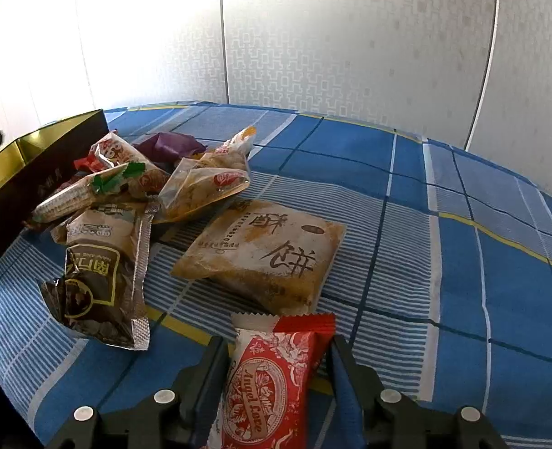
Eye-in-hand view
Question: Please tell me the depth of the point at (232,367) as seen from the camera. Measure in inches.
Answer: Roughly 3.8 inches from the viewpoint.

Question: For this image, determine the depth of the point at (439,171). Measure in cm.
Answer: 25.5 centimeters, roughly.

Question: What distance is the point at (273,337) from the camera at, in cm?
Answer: I'd say 10.2 centimeters.

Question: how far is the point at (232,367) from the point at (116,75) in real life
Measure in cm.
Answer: That's roughly 64.1 centimeters.

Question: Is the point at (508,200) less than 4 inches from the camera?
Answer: no

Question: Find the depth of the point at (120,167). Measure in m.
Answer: 0.178 meters, roughly.

